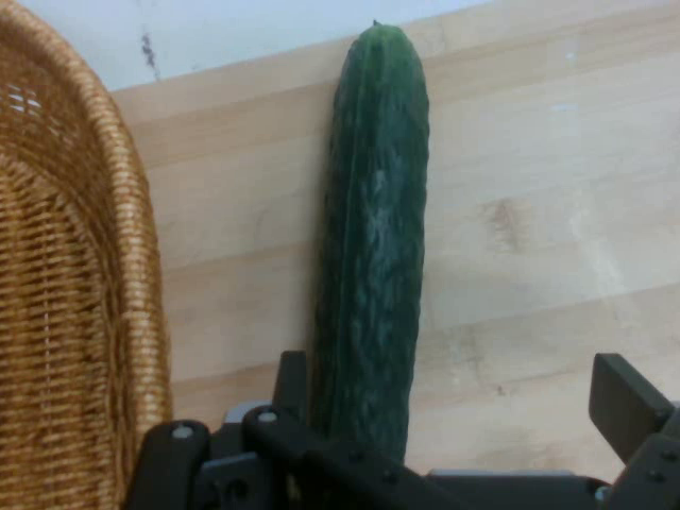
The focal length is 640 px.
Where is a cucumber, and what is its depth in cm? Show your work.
Position in the image: (373, 243)
Edges: (323, 237), (424, 245)
Size in pixels = sqrt((424 - 323)**2 + (245 - 237)**2) = 101 px
Physical size ~ 3.8 cm
Distance from the camera = focal length * physical size / size in pixels = 640 * 3.8 / 101 = 24.1 cm
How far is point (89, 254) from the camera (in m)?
0.272
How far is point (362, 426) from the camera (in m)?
0.211
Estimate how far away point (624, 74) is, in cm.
27.8
